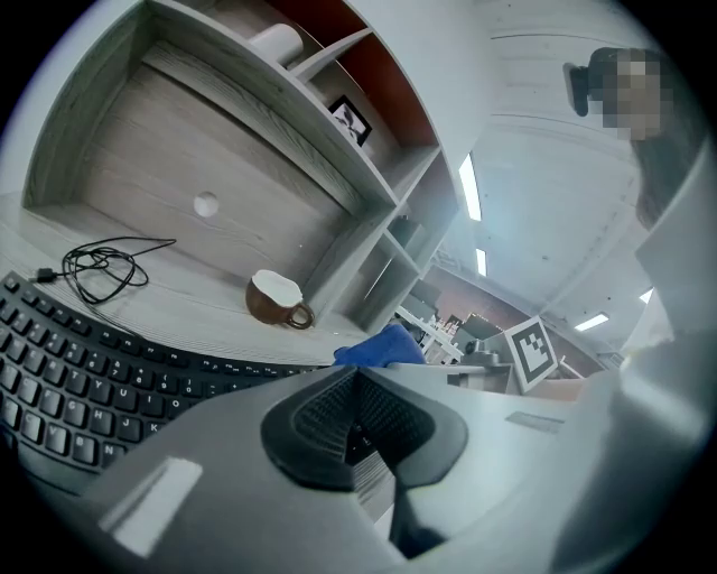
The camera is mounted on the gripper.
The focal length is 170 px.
Operator: Out of the point at (379, 244) and the point at (268, 234), which is closer in?
Robot: The point at (268, 234).
Operator: The point at (401, 185) closer than the point at (318, 161)?
Robot: No.
Operator: How do the point at (344, 251) and the point at (234, 167) compare, which is closer to the camera?
Robot: The point at (234, 167).
Operator: Checking: how far is the point at (508, 267) from my camera right now?
Robot: Approx. 3176 mm.
Operator: Distance from the point at (379, 244) to the point at (234, 167)?
Robot: Approx. 440 mm.
